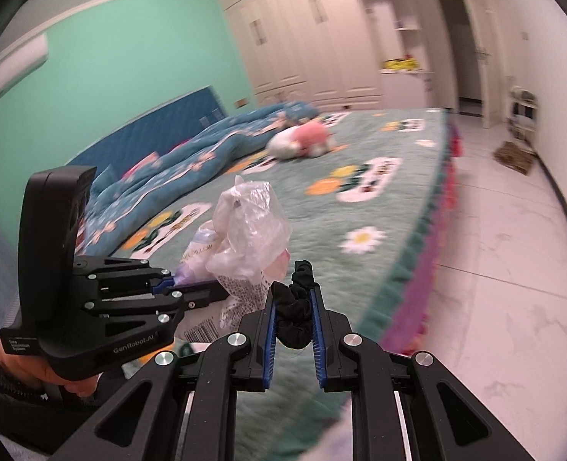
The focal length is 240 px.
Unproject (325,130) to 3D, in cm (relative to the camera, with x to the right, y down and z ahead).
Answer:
(15.4, -37.0, 81.3)

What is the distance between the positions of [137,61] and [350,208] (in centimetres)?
248.2

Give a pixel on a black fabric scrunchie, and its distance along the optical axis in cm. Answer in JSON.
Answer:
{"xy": [297, 302], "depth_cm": 11.2}

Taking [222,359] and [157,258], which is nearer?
[222,359]

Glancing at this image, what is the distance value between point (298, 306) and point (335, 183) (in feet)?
1.80

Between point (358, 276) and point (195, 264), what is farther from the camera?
point (358, 276)

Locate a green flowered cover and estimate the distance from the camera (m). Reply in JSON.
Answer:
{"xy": [328, 205], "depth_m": 0.540}

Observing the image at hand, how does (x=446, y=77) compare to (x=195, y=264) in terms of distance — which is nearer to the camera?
(x=195, y=264)

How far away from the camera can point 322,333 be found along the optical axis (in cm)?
8.1

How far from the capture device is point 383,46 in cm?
162.0

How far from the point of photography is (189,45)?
1.85 m

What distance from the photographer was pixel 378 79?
1.71m

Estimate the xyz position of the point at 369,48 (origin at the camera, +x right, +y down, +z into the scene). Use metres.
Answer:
(0.751, -1.643, 1.551)

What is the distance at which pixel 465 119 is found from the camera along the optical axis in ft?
7.36

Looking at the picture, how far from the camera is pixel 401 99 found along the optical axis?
170.3 cm

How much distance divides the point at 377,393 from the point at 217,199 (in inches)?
32.94

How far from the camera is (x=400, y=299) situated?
1.008 feet

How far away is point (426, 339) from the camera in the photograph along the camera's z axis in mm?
652

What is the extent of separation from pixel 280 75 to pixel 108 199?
86.67 inches
